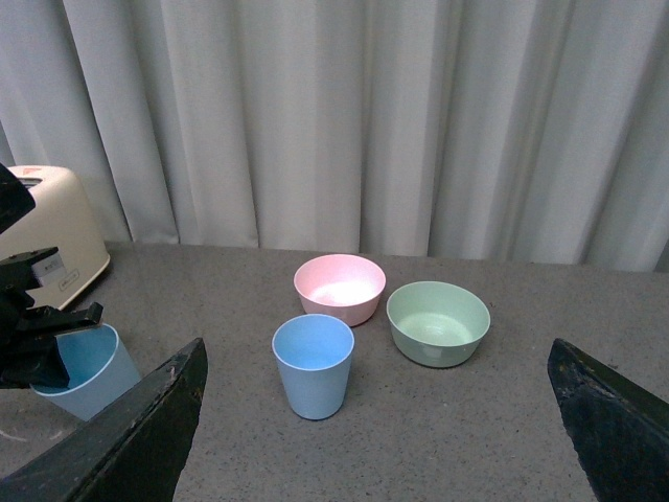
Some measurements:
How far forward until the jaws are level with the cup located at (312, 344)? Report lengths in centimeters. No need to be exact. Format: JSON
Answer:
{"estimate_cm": 25}
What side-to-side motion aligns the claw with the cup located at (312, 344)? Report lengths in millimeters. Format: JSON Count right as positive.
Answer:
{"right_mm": -33}
